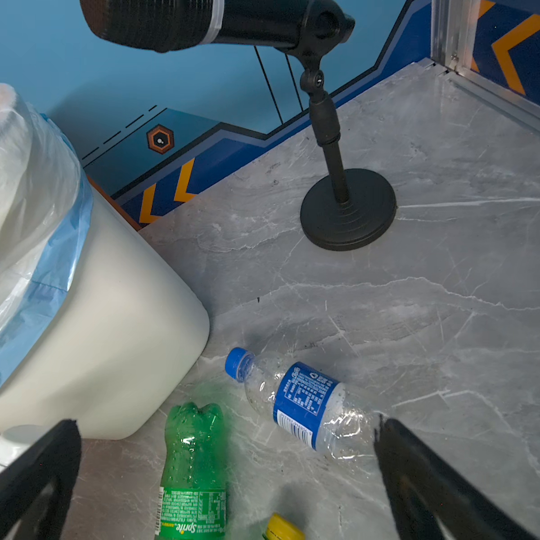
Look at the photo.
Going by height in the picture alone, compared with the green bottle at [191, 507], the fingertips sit higher.
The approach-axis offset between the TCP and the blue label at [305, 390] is 121 mm.
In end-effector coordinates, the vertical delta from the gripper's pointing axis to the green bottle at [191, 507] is 200 mm down.
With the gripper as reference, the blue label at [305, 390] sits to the right.
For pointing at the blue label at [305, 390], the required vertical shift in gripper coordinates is down.
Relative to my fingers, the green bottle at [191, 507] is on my left.
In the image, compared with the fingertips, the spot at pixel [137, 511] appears lower.
